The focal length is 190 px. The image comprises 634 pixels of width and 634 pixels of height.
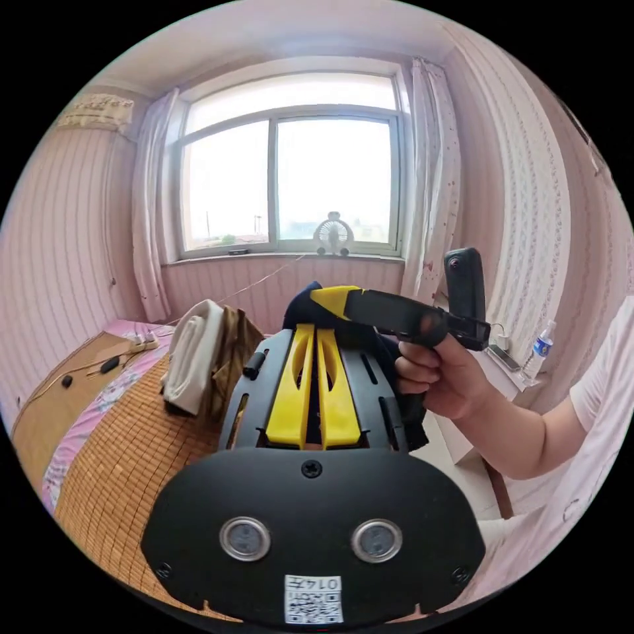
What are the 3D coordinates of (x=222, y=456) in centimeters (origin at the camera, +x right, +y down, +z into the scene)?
(-3.1, 4.3, 4.6)

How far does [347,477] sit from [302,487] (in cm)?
1.3

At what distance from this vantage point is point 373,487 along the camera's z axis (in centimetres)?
4.0

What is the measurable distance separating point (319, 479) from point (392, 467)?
2.2cm

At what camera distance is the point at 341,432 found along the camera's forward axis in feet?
0.203

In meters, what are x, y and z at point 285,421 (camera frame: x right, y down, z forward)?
(-0.013, 0.037, 0.065)

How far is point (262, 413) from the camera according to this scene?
66 millimetres

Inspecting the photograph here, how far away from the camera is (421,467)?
43 mm

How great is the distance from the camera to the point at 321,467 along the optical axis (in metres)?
0.046

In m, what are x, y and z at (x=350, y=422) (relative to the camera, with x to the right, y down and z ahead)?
(0.012, 0.038, 0.065)

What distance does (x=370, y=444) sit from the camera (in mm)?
57

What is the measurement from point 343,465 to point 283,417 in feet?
0.097

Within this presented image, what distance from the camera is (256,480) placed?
4.1cm

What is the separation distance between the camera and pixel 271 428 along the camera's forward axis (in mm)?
62

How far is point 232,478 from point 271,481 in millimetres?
12

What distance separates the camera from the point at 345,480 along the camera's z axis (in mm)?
42

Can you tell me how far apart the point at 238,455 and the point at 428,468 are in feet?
0.201
